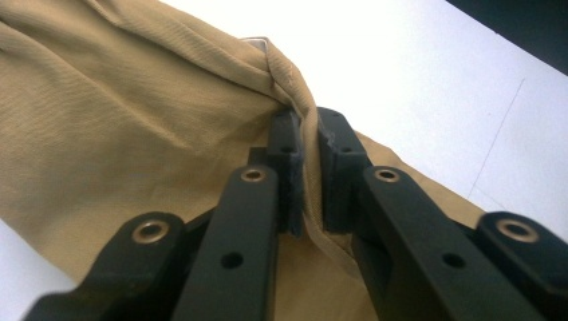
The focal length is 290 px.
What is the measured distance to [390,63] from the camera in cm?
27.8

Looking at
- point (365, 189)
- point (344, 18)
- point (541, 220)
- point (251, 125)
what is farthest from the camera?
point (344, 18)

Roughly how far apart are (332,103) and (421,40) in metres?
0.154

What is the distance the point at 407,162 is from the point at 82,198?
208 mm

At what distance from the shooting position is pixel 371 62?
27.3 cm

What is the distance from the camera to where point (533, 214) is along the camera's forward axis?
22.4 cm

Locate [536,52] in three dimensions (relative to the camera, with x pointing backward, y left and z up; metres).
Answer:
(-0.350, -0.306, 0.131)

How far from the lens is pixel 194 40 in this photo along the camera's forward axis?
0.408 ft

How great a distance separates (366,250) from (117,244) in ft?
0.203

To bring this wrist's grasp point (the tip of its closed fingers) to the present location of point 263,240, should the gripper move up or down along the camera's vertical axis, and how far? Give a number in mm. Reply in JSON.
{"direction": "down", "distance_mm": 21}

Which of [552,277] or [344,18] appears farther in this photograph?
[344,18]

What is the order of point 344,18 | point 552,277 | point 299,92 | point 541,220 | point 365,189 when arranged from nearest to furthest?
point 552,277
point 365,189
point 299,92
point 541,220
point 344,18

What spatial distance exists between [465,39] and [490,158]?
0.549 feet

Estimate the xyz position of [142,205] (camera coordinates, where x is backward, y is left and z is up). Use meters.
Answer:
(-0.142, 0.069, -0.022)

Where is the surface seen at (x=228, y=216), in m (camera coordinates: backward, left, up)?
(-0.066, 0.013, -0.012)

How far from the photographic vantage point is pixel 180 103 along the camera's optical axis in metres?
0.129

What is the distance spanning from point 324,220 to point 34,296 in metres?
0.139

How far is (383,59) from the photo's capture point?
279 millimetres

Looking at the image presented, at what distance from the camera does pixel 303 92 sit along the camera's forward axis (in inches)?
4.54

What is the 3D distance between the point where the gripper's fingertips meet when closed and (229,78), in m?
0.049

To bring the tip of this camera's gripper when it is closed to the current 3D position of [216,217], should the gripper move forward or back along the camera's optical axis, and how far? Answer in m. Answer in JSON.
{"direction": "back", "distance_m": 0.042}

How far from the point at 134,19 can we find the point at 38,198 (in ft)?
0.287

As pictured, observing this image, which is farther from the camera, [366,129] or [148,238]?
[366,129]

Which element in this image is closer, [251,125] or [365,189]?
[365,189]

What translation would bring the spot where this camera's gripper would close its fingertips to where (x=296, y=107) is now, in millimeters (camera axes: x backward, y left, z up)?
(-10, 0, 17)

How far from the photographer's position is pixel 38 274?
0.132 meters

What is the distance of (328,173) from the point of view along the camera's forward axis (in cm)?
9.1
